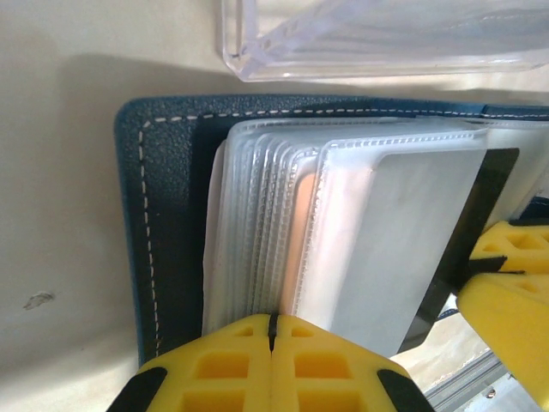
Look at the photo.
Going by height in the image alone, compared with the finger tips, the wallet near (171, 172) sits higher.
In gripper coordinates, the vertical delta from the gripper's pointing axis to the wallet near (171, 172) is 4.9 cm up.
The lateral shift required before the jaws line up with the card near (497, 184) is 7.6 cm right.
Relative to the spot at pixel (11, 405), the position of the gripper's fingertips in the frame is higher.
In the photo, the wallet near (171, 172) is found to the left of the gripper.
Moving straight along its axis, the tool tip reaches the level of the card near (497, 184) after 3.6 cm.
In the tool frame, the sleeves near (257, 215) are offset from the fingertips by 0.3 cm left, 3.9 cm up and 0.5 cm back.
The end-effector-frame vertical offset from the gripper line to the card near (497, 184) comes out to 3.0 cm up.
